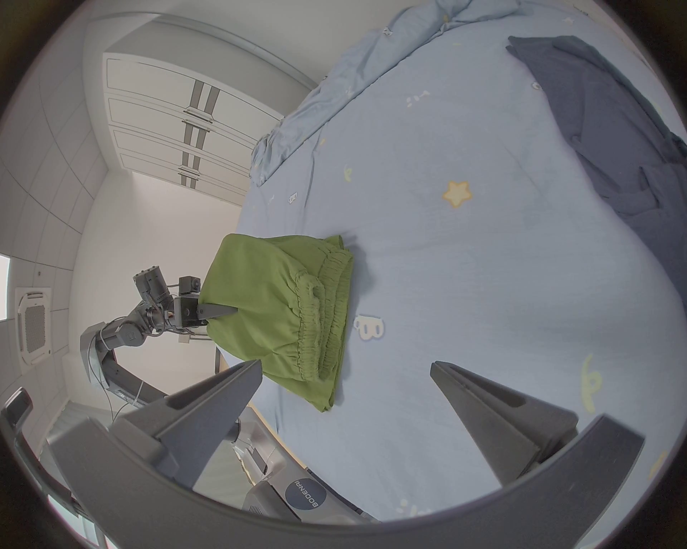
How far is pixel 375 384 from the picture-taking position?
0.677 feet

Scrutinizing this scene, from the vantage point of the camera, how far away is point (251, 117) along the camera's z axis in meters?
0.941

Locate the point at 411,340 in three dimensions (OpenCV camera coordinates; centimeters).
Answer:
(7.6, 7.3, 19.0)

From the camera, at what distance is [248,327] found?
0.260 m

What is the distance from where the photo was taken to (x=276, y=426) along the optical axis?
33.9 centimetres

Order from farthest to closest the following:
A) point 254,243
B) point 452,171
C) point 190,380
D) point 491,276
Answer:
point 190,380 > point 254,243 > point 452,171 > point 491,276

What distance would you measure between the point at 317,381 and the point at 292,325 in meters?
0.087

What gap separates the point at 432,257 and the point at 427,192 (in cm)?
8.8

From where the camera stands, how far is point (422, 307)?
19.0 cm

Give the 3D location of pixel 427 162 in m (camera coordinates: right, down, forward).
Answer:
(0.117, -0.154, 0.216)

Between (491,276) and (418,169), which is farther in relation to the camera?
(418,169)

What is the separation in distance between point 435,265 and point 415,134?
219 millimetres

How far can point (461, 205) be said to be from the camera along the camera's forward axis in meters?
0.177

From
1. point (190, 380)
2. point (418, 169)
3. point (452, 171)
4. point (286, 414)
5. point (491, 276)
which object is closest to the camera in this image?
point (491, 276)

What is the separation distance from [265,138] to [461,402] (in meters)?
1.325

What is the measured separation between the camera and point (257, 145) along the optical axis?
0.932m

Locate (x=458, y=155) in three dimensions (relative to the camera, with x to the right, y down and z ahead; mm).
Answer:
(147, -152, 185)

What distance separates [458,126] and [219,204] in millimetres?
3125

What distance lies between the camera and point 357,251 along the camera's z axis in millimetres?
280

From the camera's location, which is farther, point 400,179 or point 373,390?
point 400,179

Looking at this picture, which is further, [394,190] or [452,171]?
[394,190]

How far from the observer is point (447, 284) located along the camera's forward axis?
0.175 meters

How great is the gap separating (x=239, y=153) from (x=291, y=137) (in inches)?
41.09
